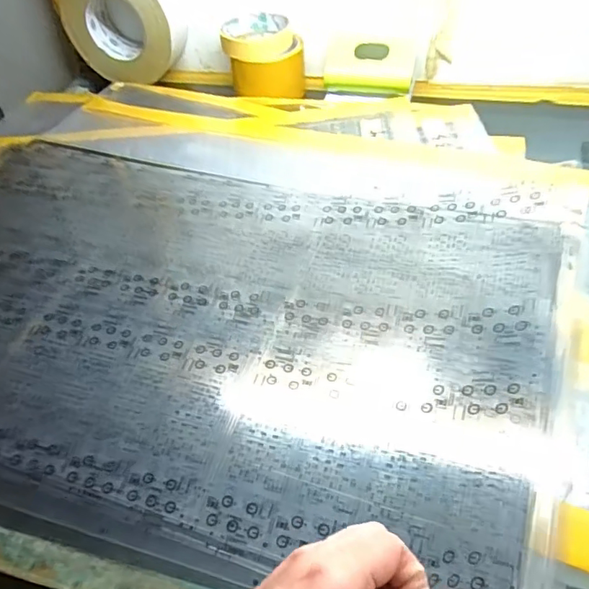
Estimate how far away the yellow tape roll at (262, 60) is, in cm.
62.1
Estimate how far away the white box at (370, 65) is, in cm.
59.6
